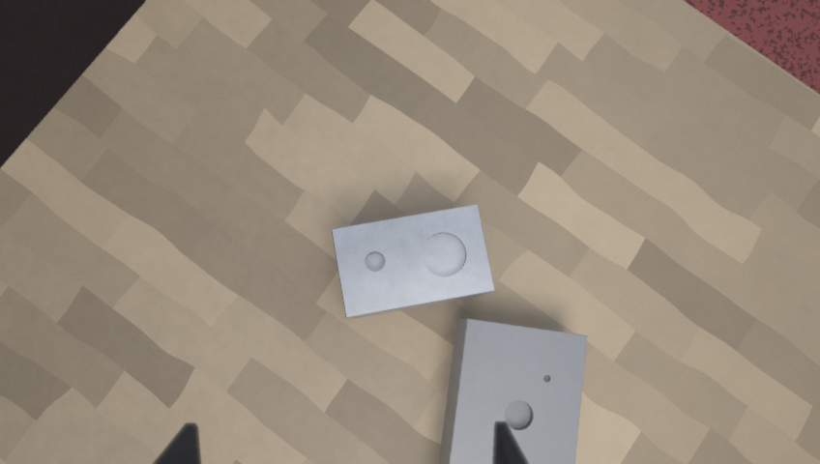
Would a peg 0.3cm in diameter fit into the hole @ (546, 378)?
yes
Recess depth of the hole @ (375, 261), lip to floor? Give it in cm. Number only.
1.2
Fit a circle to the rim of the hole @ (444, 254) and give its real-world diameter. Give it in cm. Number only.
3.2
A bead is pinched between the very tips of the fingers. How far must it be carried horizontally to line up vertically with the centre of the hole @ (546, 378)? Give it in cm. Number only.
13.2
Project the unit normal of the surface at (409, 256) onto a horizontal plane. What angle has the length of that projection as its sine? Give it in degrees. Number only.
0
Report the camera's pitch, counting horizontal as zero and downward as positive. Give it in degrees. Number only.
81
